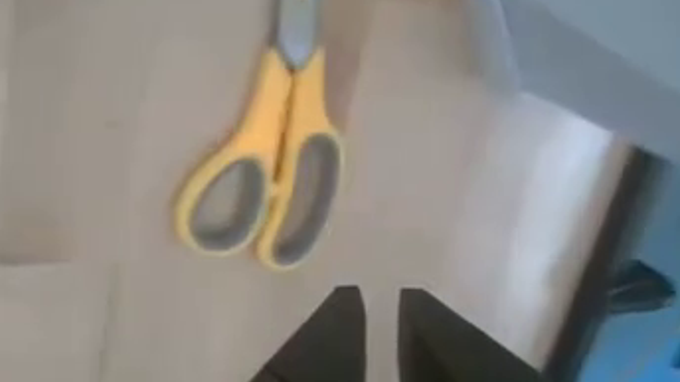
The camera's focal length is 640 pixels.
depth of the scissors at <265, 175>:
278 millimetres
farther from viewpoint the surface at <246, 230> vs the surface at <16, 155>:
the surface at <246, 230>
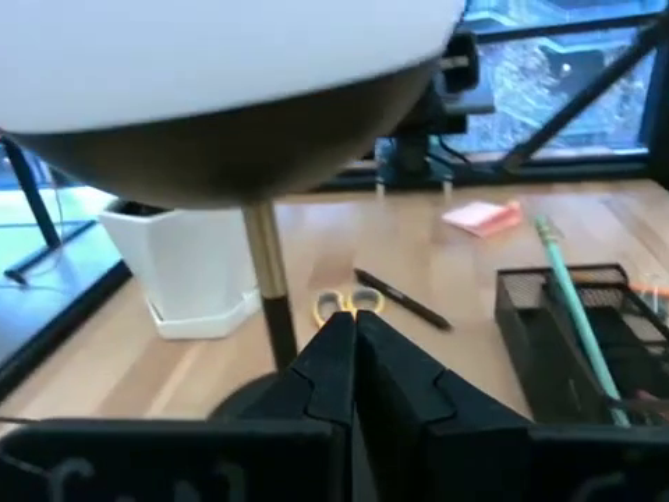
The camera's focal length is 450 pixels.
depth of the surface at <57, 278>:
2377 millimetres
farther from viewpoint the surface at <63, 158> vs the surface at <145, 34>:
the surface at <63, 158>
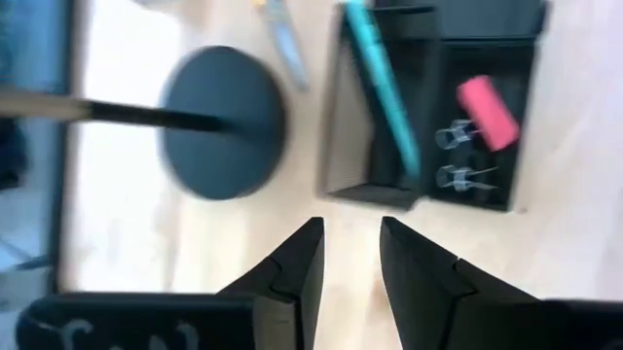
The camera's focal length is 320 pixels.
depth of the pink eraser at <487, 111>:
214 millimetres
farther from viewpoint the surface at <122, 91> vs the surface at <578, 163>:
the surface at <122, 91>
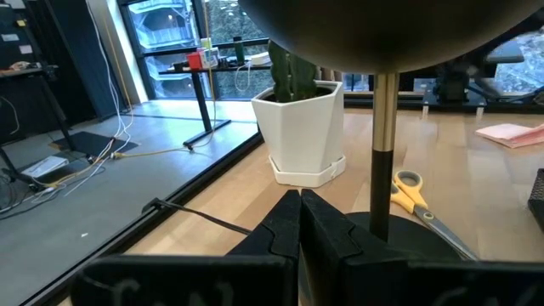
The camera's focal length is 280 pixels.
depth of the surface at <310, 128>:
390 millimetres
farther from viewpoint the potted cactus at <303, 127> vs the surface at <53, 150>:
the surface at <53, 150>
